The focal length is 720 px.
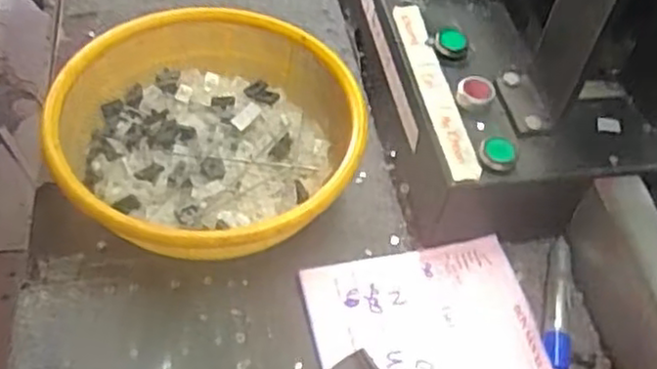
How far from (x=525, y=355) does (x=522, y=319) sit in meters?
0.03

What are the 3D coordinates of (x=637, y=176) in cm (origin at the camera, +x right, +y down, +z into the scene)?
(23.6, -0.6, 54.3)

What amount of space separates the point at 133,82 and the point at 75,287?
7.02 inches

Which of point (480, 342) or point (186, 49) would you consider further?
point (186, 49)

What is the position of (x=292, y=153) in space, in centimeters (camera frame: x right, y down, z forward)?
(-2.9, -2.5, 58.6)

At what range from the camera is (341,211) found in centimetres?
58.7

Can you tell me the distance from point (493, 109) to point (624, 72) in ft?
0.47

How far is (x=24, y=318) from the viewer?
0.49m

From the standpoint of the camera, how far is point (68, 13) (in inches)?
26.98

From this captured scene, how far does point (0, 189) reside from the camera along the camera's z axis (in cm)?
157.0

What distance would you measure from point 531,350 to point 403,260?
114 millimetres

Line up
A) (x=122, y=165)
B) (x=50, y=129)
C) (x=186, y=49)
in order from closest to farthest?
(x=50, y=129) → (x=122, y=165) → (x=186, y=49)

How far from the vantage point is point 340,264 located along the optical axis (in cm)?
54.6

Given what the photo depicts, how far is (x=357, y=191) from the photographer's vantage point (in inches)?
23.61

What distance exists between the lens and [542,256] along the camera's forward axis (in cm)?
57.4

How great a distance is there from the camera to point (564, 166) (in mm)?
535

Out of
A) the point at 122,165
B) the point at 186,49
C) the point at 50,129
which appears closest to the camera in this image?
the point at 50,129

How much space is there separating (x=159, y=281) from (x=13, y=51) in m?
1.46

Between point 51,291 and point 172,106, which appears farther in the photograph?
point 172,106

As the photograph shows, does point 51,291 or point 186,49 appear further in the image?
point 186,49

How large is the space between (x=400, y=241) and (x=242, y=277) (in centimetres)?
12.9

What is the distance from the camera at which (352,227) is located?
0.58 metres

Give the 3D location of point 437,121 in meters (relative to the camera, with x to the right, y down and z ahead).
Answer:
(0.084, -0.049, 0.549)
